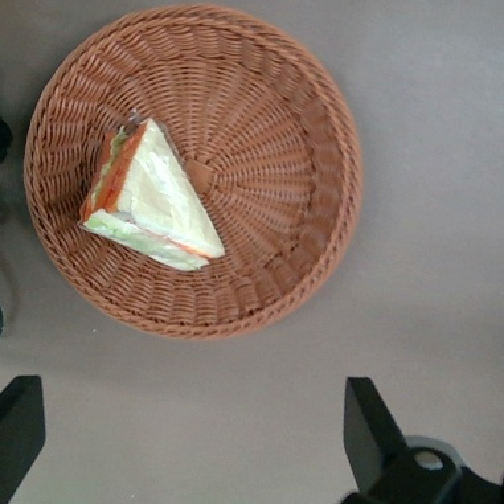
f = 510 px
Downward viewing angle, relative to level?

72 degrees

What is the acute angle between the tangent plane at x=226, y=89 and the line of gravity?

83 degrees

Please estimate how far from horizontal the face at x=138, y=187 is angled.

72 degrees

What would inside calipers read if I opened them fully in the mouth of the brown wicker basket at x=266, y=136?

273 millimeters

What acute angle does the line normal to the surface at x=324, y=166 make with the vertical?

62 degrees

